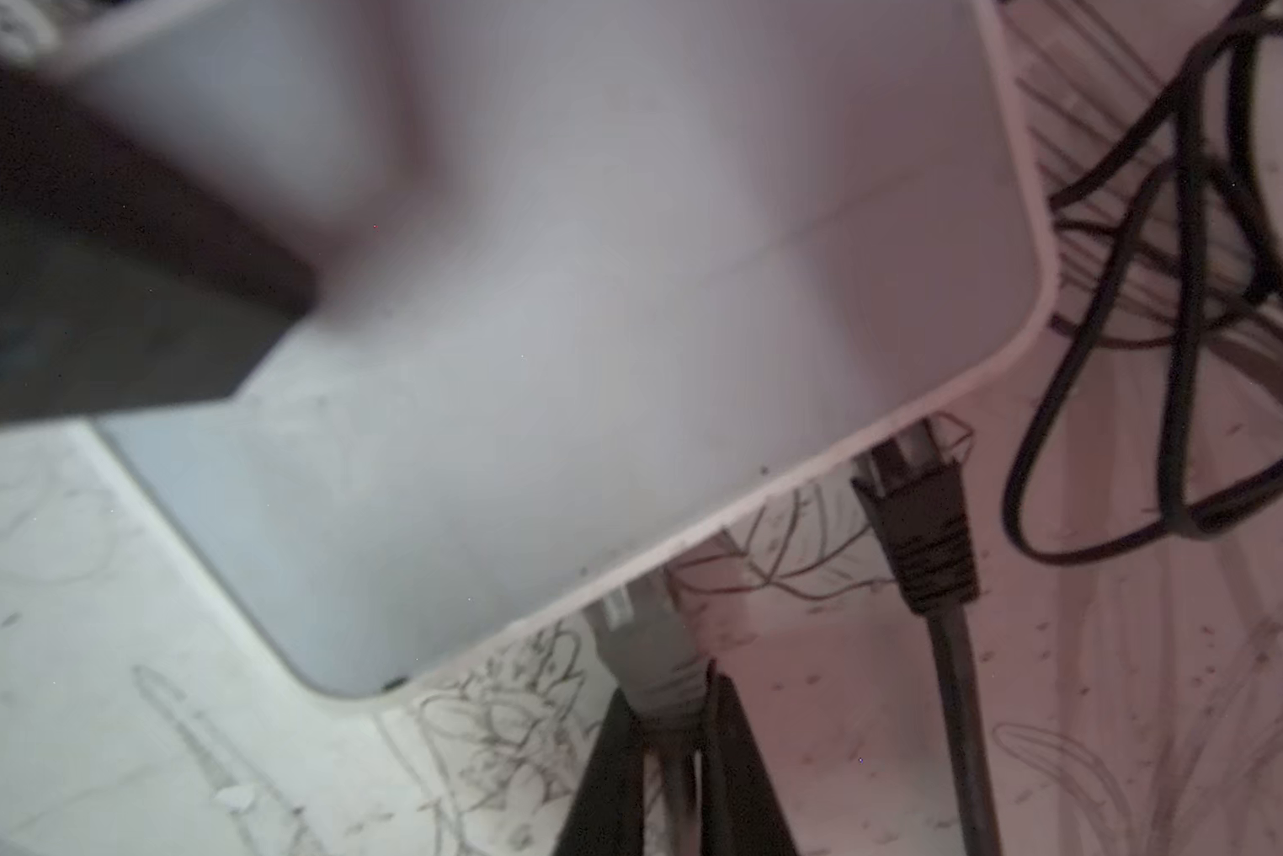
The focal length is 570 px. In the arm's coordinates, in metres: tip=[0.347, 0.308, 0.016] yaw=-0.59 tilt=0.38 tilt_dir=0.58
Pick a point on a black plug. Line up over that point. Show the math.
Black plug: pixel (923, 543)
Where the gripper would land: (661, 713)
Error right in the picture ≈ 0.037 m
Error up in the picture ≈ 0.029 m
Picture right, in the arm's axes = (cos(yaw), sin(yaw)) = (cos(-0.59), sin(-0.59)) = (0.831, -0.556)
Picture up, in the arm's axes = (-sin(yaw), cos(yaw)) = (0.556, 0.831)
Move = error right × picture right + error up × picture up = 0.037 × (0.831, -0.556) + 0.029 × (0.556, 0.831) = (0.047, 0.004) m
Goal = tip + move = (0.347, 0.308) + (0.047, 0.004) = (0.394, 0.312) m
Distance to move = √(0.047² + 0.004²) = 0.047 m
Lined up already (within 0.02 m)? 0.047 ≥ 0.02, so no
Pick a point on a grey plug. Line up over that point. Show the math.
Grey plug: pixel (650, 656)
Where the gripper would land: (661, 713)
Error right in the picture ≈ -0.004 m
Error up in the picture ≈ 0.014 m
Picture right, in the arm's axes = (cos(yaw), sin(yaw)) = (cos(-0.59), sin(-0.59)) = (0.831, -0.556)
Picture up, in the arm's axes = (-sin(yaw), cos(yaw)) = (0.556, 0.831)
Move = error right × picture right + error up × picture up = -0.004 × (0.831, -0.556) + 0.014 × (0.556, 0.831) = (0.004, 0.014) m
Goal = tip + move = (0.347, 0.308) + (0.004, 0.014) = (0.351, 0.322) m
Distance to move = √(0.004² + 0.014²) = 0.015 m
Lined up already (within 0.02 m)? 0.015 < 0.02, so yes
